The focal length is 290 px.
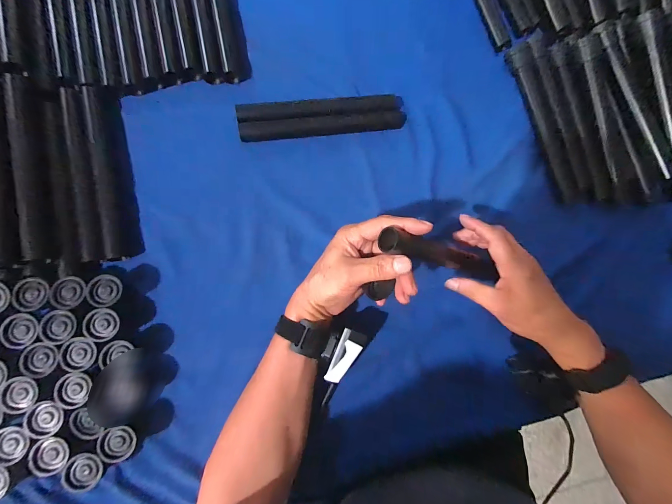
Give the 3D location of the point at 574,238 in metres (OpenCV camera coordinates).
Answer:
(0.354, -0.021, 0.428)

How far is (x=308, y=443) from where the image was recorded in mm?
345

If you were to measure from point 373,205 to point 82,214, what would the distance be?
360 millimetres

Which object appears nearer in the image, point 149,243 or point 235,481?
point 235,481

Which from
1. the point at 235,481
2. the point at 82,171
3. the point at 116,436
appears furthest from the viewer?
the point at 82,171

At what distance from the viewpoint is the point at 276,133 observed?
40.2 centimetres

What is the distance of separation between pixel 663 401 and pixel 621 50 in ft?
5.244

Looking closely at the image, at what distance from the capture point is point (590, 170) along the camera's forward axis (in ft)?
1.442

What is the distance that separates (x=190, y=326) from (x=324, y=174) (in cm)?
26.5

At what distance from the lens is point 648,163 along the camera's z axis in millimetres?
436

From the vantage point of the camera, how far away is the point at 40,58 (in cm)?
36.4

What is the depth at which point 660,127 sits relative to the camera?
429 millimetres

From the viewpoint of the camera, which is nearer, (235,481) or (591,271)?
(235,481)

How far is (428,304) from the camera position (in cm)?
39.1

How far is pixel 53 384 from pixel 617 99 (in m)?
0.820

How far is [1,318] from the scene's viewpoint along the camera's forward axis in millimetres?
298

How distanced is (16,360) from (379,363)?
1.299 feet

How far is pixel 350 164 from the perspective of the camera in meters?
0.419

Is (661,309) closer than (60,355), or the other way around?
(60,355)

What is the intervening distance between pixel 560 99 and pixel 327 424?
1.900ft

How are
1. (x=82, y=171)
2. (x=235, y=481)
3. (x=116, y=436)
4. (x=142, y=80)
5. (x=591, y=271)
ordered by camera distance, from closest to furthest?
1. (x=235, y=481)
2. (x=116, y=436)
3. (x=82, y=171)
4. (x=142, y=80)
5. (x=591, y=271)

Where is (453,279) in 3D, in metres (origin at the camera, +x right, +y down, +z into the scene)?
(0.142, 0.034, 0.350)

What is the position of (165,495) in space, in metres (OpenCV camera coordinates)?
(-0.187, 0.268, 0.318)
